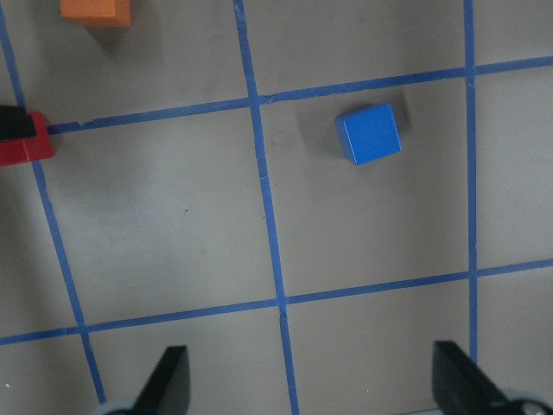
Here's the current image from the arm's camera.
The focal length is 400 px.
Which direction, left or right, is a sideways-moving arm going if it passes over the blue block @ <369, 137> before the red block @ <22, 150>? left
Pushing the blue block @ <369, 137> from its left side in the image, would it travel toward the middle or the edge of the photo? the edge
